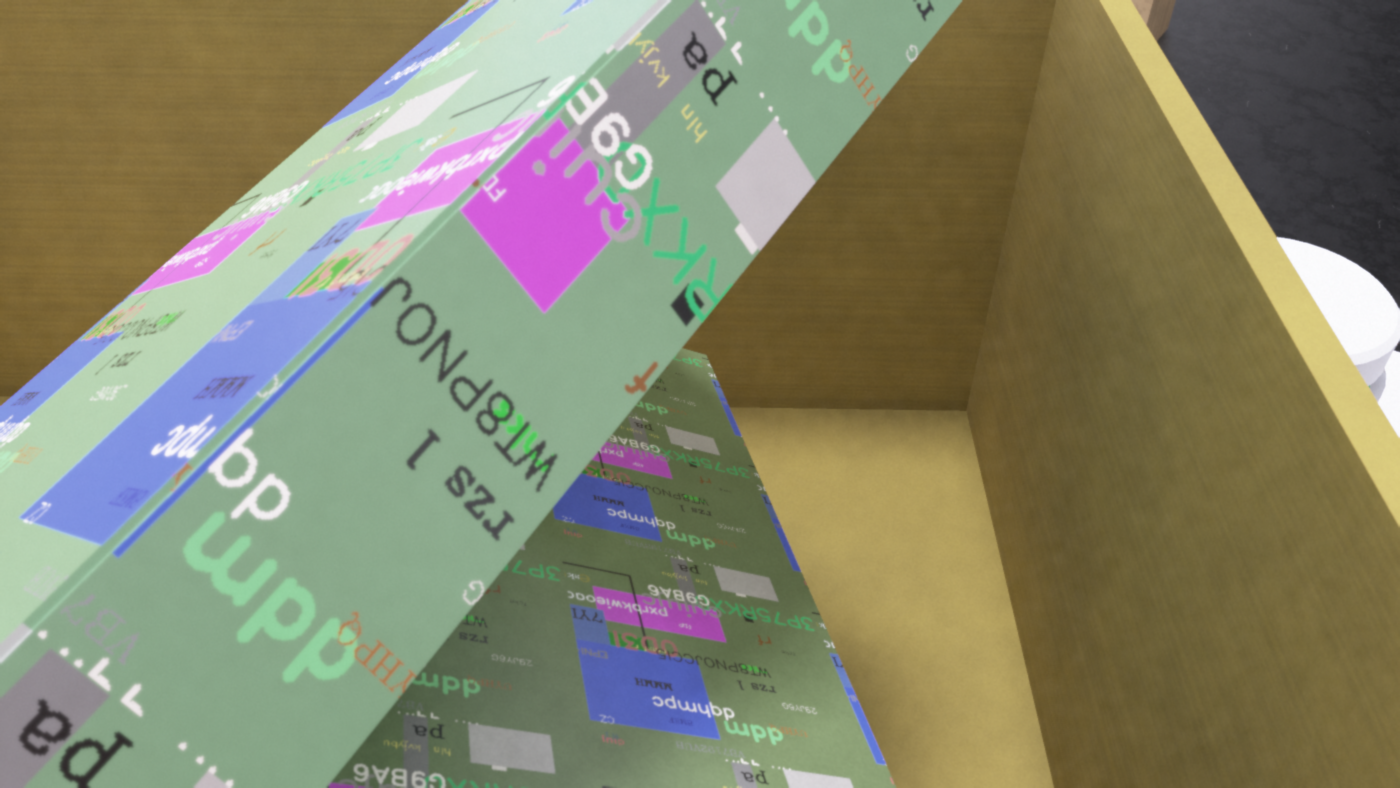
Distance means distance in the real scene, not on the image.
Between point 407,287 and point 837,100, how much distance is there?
76 millimetres

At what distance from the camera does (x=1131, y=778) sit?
262mm

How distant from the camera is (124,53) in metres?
0.340

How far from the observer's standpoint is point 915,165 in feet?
1.187

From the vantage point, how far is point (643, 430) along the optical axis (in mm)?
298

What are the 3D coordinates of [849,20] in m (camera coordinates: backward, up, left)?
(-0.180, 0.056, -0.022)

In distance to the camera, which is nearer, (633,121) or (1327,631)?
(633,121)

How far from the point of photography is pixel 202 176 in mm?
366

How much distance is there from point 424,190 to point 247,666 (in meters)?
0.063

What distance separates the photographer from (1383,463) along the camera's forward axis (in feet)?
0.568

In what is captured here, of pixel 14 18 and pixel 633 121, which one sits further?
pixel 14 18

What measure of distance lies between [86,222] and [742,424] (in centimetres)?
22.2

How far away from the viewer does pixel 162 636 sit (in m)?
0.117

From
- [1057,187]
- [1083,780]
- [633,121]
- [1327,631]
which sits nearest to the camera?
[633,121]

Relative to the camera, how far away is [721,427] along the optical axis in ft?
1.039

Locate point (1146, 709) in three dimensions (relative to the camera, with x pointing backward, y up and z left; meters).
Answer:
(-0.254, -0.067, -0.095)

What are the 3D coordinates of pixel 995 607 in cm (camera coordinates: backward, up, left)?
(-36.3, -6.4, -8.9)

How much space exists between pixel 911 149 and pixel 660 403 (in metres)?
0.114

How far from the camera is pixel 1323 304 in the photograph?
0.327m

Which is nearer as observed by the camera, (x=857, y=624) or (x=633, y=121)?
(x=633, y=121)

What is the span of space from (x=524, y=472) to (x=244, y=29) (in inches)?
9.66

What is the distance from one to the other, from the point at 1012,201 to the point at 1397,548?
220 mm

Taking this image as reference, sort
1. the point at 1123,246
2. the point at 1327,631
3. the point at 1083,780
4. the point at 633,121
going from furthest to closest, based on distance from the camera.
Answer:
the point at 1083,780 → the point at 1123,246 → the point at 1327,631 → the point at 633,121
